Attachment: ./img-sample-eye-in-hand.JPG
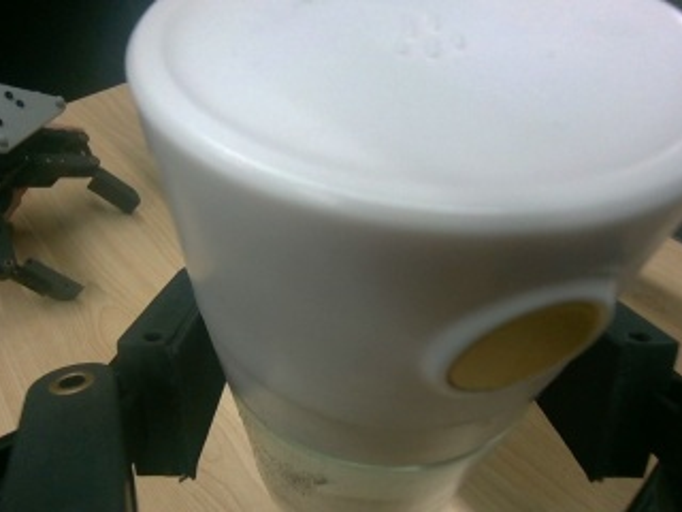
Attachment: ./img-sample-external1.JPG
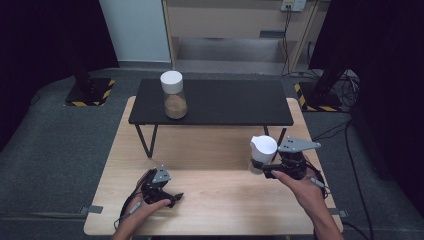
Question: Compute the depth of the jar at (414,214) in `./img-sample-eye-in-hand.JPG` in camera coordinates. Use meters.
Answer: roughly 0.040 m

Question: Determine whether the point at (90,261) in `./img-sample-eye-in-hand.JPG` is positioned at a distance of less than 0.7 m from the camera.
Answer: yes

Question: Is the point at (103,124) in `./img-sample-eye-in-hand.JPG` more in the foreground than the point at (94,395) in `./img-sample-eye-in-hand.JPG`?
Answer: no

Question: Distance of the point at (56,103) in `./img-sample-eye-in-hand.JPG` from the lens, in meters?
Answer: roughly 0.293 m

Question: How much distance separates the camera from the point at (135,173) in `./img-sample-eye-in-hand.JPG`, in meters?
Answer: roughly 0.414 m

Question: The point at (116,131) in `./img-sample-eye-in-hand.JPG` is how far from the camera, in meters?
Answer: roughly 0.459 m

